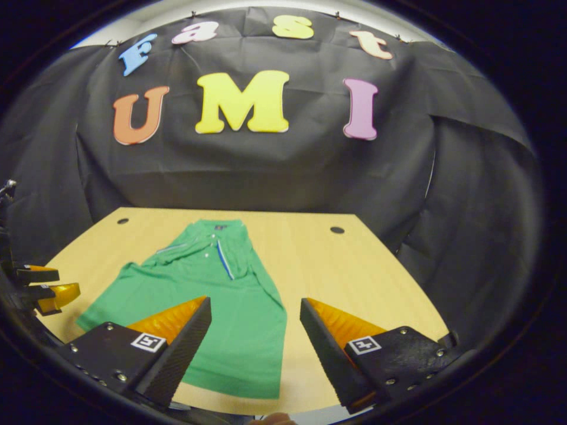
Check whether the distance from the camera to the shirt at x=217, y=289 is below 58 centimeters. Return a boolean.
true
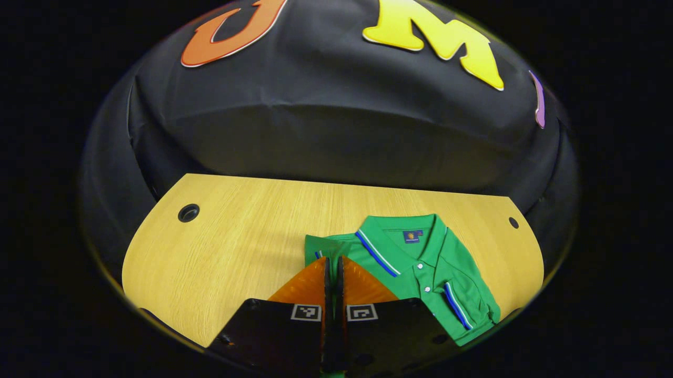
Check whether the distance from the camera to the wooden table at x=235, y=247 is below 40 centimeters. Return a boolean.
true
